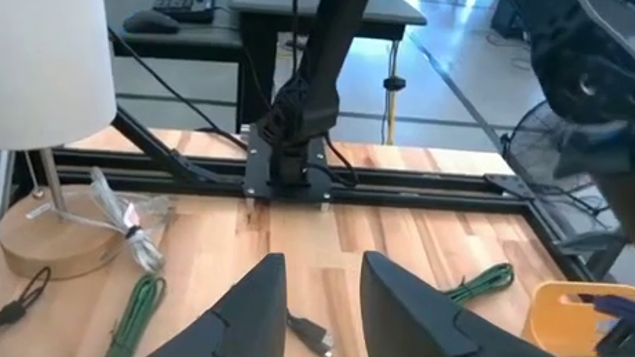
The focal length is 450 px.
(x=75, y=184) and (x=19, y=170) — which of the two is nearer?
(x=19, y=170)

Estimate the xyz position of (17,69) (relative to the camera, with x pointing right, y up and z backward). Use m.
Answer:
(-0.247, 0.090, -0.350)

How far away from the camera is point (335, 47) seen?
0.519 m

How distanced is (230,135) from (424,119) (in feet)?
8.236

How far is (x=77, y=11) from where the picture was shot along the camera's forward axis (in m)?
0.364

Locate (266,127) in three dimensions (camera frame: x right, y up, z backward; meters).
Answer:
(-0.071, 0.070, -0.615)

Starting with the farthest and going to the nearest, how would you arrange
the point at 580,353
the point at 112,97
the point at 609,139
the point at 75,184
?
1. the point at 75,184
2. the point at 580,353
3. the point at 112,97
4. the point at 609,139

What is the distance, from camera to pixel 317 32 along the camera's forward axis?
514 millimetres

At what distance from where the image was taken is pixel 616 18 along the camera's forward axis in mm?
304

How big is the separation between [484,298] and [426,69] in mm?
3606

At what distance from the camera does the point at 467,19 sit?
5.387 metres

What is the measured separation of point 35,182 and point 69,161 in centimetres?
10.4

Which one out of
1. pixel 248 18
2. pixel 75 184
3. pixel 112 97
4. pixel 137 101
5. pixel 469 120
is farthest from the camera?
pixel 469 120

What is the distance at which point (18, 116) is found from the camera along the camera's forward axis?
367 millimetres

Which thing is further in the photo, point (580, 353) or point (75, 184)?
point (75, 184)

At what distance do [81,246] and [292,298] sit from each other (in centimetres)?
24.6

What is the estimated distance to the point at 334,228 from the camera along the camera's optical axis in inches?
24.33

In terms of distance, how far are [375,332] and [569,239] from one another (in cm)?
63.2

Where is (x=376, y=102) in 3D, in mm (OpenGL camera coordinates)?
(403, 523, -3154)

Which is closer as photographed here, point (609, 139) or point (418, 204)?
point (609, 139)

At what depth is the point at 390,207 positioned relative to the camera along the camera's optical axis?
2.220 feet

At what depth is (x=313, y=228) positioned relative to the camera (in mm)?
612

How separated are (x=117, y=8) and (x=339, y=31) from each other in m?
0.820
